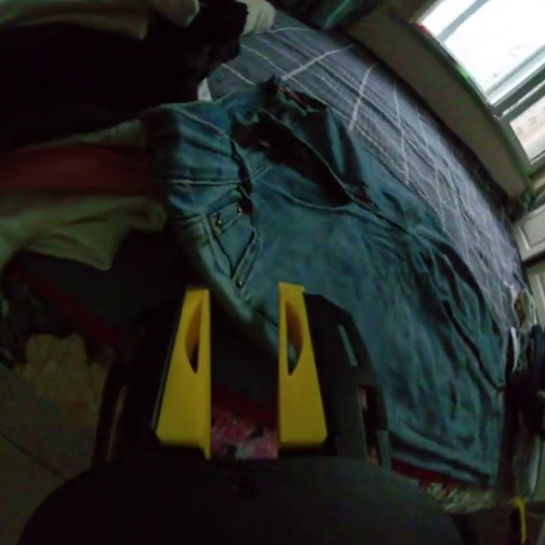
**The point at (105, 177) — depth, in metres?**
~0.157 metres.

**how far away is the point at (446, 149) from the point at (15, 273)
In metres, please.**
~1.813 metres.

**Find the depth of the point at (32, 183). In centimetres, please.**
~12.6 centimetres.

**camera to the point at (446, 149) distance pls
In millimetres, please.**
~1257 millimetres.

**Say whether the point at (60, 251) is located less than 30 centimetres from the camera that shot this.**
Yes.

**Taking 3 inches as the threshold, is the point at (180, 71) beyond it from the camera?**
Yes.

